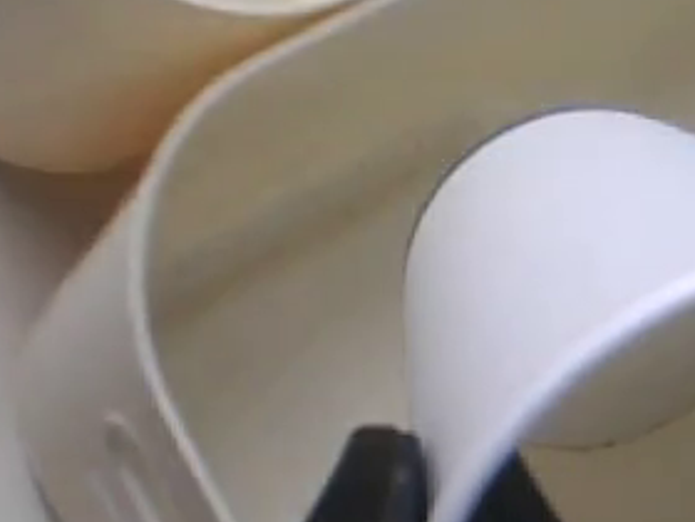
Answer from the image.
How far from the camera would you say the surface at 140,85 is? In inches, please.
11.3
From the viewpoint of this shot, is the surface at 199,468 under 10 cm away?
No.
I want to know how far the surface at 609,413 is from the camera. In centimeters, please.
18.5
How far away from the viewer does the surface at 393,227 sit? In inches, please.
16.2
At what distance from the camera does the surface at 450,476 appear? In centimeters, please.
10.3
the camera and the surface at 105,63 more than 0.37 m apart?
No.
